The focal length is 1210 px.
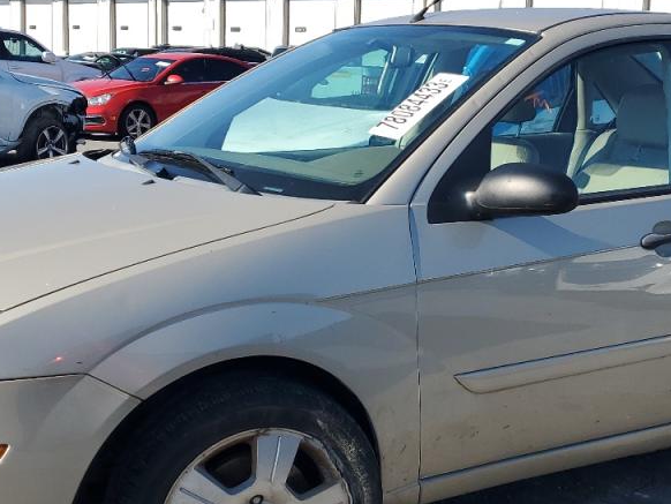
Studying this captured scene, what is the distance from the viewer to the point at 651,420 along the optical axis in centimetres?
394

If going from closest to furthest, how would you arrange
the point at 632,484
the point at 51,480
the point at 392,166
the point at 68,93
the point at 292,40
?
the point at 51,480
the point at 392,166
the point at 632,484
the point at 68,93
the point at 292,40

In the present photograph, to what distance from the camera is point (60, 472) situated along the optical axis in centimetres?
291

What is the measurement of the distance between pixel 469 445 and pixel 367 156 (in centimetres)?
91

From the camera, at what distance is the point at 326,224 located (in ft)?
10.9

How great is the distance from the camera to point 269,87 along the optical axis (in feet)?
14.3

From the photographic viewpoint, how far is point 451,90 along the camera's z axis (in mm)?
3723

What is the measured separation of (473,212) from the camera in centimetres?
345

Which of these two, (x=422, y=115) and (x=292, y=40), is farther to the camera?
(x=292, y=40)

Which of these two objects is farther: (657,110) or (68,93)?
(68,93)

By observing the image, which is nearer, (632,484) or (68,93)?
(632,484)

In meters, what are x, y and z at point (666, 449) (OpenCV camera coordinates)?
(1.27, 0.76, 4.54)

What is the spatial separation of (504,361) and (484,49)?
3.49ft

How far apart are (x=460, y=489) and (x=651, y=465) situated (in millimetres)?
1350

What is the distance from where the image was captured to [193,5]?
3845cm

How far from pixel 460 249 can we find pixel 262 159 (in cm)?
77

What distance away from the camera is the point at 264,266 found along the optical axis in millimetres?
3156

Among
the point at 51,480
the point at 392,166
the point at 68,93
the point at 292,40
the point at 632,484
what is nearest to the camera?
the point at 51,480

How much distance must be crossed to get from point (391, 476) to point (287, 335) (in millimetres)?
582

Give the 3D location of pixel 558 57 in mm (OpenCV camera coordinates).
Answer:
(713, -620, 3850)

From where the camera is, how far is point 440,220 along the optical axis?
343 centimetres

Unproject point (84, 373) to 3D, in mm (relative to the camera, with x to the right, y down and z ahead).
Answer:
(-595, 290, 2897)

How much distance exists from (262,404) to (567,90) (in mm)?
1538
